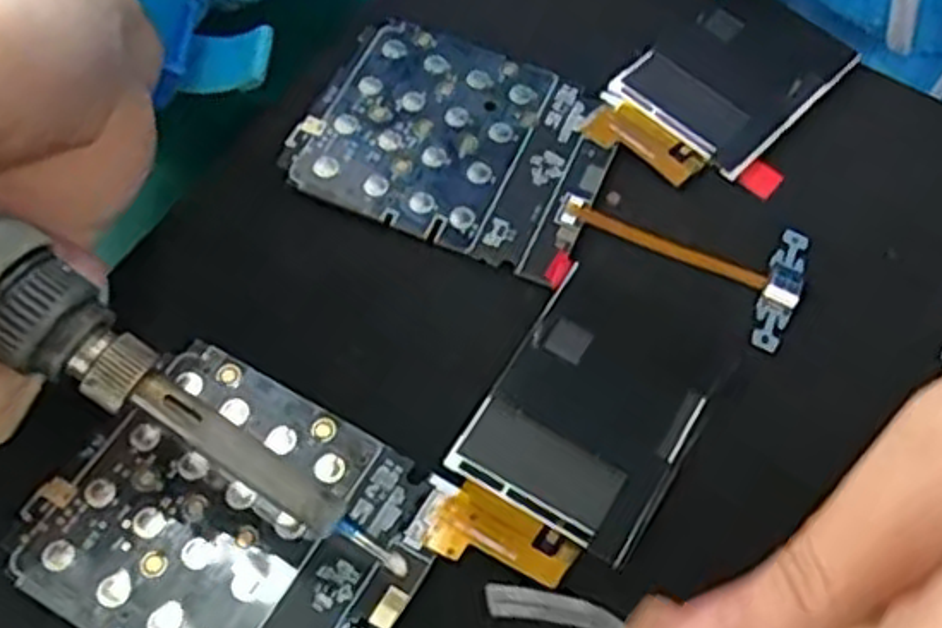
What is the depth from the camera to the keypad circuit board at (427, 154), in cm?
25.7
